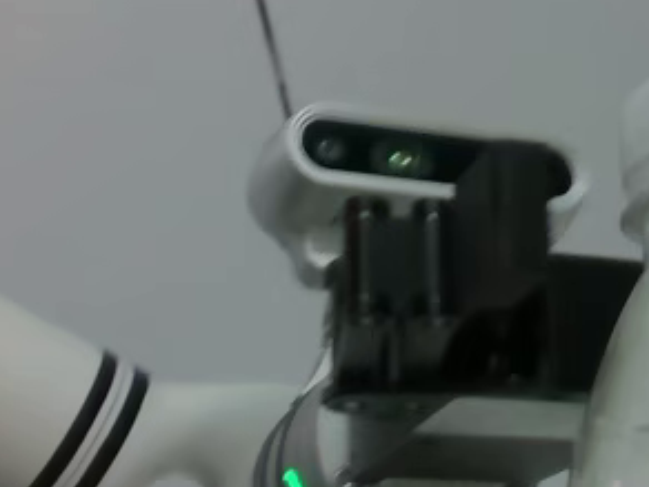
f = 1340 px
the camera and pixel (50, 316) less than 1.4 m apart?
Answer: yep
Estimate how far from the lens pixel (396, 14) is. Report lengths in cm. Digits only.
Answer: 77.8
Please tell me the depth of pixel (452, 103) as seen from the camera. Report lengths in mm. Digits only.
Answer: 784
